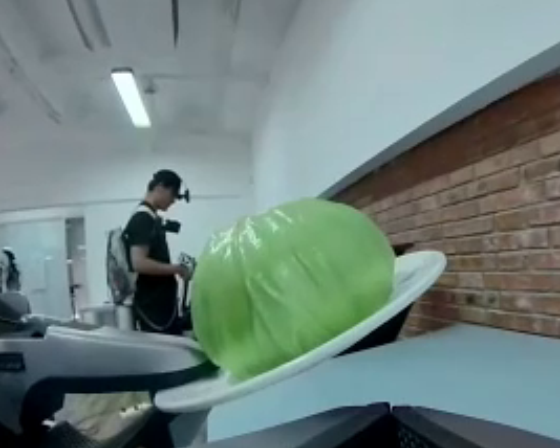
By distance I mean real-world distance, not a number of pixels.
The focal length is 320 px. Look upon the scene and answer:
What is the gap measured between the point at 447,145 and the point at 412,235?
1.298 feet

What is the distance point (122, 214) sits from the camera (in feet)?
14.49

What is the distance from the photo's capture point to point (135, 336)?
0.488 ft

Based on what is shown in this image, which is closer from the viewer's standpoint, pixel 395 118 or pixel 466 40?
pixel 466 40

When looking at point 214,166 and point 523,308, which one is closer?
point 523,308

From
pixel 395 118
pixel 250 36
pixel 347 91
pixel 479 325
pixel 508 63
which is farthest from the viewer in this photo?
pixel 250 36

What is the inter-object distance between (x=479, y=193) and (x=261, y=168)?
3.36 m

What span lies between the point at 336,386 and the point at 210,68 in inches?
135.92

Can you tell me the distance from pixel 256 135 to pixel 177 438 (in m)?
4.52

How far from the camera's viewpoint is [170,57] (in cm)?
309.4

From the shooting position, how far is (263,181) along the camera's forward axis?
3877 millimetres

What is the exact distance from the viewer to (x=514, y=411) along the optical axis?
33.1cm

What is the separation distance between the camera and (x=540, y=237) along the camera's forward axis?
1.945ft

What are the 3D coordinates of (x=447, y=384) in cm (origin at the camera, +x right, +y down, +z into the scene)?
(29.8, 30.6, 48.9)

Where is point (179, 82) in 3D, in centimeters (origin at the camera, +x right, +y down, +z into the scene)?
(-116.7, -154.6, 354.2)

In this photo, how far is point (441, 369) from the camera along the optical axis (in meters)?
0.56

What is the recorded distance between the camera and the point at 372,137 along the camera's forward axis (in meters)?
1.20

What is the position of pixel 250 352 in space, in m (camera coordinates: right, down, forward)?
(-0.012, 0.045, 0.110)

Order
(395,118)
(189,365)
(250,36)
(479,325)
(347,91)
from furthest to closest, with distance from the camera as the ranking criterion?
(250,36), (347,91), (395,118), (479,325), (189,365)

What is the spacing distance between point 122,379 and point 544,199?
0.83 m

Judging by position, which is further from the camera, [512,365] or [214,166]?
[214,166]

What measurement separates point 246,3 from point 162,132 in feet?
8.52

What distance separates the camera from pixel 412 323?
1.18 m
